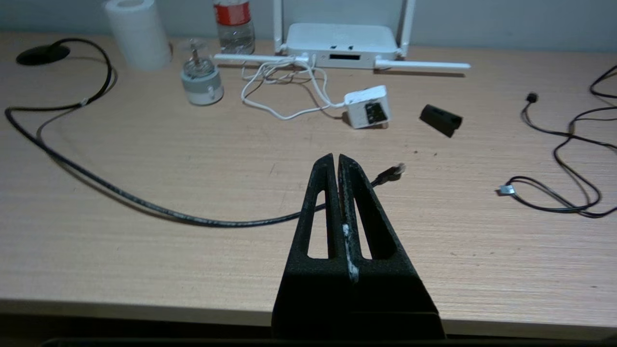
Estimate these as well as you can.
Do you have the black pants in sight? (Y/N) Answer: N.
Can you see a white adapter? (Y/N) Answer: Y.
Measure how far the surface at (409, 195) and the surface at (453, 231) are from each other. Measure in cm. Answer: ~6.2 cm.
Straight-line distance, the white router @ (342, 40) to the surface at (319, 39), in cm? Don't guess: give "absent" if it isn't shown. Answer: ~4.2 cm.
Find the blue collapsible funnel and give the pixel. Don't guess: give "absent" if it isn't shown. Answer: absent
camera to the surface at (523, 304) distance pls
Measure in cm. Answer: ~28.3 cm.
